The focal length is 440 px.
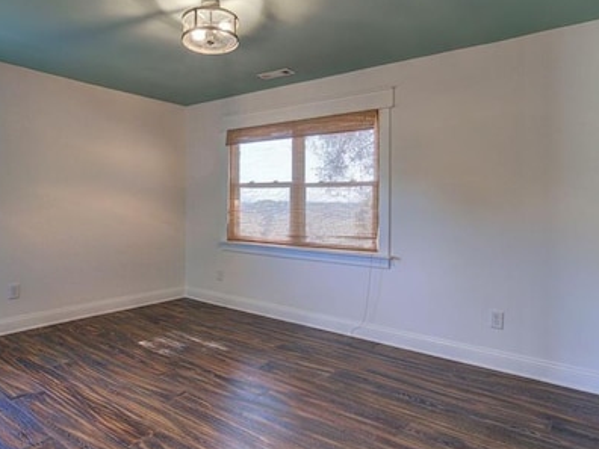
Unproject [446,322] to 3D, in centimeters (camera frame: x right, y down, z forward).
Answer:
(114, 77, 361)

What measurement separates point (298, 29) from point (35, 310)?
346 centimetres

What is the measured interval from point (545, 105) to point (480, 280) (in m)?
1.32

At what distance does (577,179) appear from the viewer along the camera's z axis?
3.06 meters

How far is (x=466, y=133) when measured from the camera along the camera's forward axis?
3456 mm

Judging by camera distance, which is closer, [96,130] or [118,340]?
[118,340]

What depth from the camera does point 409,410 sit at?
2707 millimetres

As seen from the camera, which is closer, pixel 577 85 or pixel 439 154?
pixel 577 85

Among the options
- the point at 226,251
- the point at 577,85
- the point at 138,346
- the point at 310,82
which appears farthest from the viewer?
the point at 226,251

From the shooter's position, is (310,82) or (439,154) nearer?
(439,154)

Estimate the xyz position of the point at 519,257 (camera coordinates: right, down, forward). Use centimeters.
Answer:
(155, 23, 329)

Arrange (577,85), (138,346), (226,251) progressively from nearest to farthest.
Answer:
1. (577,85)
2. (138,346)
3. (226,251)

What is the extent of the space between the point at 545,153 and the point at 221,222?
3.24 m

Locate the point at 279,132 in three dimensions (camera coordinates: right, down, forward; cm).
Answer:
(-23, -96, 451)

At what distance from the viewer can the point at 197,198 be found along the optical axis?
208 inches

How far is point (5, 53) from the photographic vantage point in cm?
337

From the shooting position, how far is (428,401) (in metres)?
2.84

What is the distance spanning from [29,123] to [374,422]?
12.5 feet

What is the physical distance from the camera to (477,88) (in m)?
3.40

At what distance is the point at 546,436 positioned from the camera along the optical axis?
2.49m

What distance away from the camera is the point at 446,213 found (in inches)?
141

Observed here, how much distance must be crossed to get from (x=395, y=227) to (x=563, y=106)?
1457mm

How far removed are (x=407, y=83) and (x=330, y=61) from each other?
67 centimetres
